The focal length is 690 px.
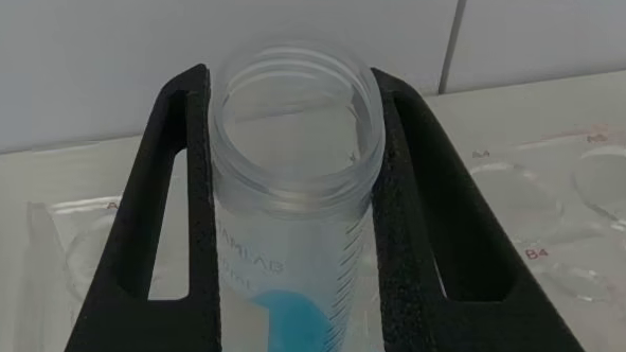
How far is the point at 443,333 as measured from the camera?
76mm

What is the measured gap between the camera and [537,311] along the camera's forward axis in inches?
3.12

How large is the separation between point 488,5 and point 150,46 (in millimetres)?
149

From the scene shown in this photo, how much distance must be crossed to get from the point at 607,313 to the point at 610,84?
0.149 m

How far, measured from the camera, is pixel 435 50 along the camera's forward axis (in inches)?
12.51

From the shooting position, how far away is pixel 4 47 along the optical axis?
259 millimetres

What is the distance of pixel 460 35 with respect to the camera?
1.033ft

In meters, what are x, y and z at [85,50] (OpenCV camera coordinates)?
(-0.094, -0.052, 0.270)

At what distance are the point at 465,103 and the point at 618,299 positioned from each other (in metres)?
0.118

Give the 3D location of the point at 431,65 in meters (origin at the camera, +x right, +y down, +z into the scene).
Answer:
(0.054, -0.052, 0.324)

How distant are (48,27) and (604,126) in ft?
0.858

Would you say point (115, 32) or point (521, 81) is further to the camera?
point (521, 81)

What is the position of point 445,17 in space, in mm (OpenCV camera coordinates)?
(57, -70, 305)

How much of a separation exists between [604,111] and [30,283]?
10.99 inches

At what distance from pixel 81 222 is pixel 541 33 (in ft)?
0.743

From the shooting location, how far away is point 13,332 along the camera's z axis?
0.264 m

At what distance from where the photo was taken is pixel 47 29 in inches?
10.13

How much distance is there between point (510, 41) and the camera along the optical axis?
1.072ft

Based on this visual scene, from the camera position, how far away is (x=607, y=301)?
255 mm
